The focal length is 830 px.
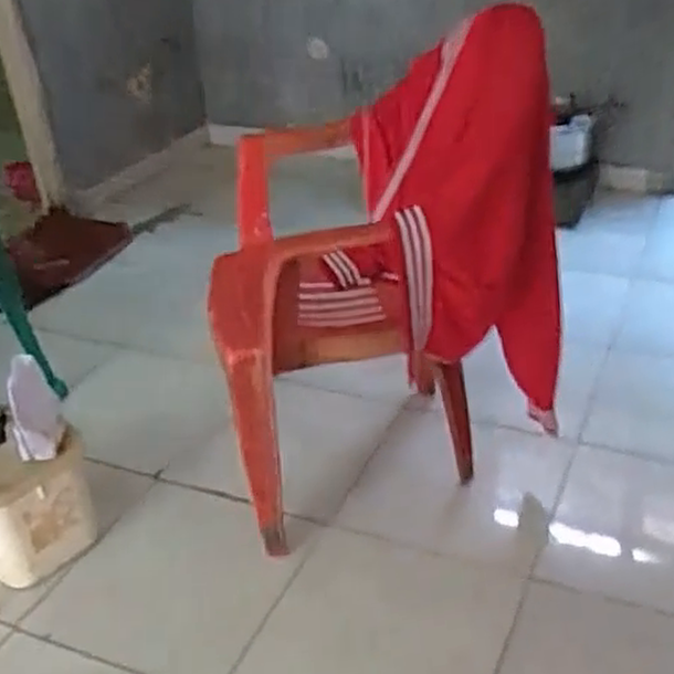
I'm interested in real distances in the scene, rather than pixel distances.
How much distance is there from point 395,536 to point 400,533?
1.3 cm

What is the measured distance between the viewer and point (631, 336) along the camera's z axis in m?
2.077

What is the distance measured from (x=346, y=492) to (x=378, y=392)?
34.0 centimetres

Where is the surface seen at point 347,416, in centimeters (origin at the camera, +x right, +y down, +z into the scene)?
(2.9, 19.1, 201.7)

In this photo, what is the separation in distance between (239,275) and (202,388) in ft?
2.552

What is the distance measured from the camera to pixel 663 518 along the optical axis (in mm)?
1679

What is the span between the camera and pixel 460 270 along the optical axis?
1.393m

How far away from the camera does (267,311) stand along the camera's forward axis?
1356mm

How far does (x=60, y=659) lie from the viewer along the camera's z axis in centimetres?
142.0

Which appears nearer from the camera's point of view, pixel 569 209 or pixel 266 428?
pixel 266 428

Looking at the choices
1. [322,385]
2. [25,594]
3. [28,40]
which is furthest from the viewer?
[28,40]

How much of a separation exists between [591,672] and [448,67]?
120.6cm

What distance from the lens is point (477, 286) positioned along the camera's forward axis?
139.4cm

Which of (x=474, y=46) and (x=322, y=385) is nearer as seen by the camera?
(x=474, y=46)

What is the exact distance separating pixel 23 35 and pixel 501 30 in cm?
157.7

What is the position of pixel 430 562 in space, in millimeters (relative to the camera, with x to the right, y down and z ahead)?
(179, 428, 1568)

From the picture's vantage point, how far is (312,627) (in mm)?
1472

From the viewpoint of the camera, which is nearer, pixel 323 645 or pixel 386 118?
pixel 323 645

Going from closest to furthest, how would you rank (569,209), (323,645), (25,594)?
(323,645), (25,594), (569,209)

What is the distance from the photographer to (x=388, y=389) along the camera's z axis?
78.65 inches

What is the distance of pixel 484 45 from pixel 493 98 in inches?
4.33

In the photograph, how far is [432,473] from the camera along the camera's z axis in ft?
5.638

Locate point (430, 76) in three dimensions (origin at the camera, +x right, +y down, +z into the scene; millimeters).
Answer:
(185, -510, 1619)
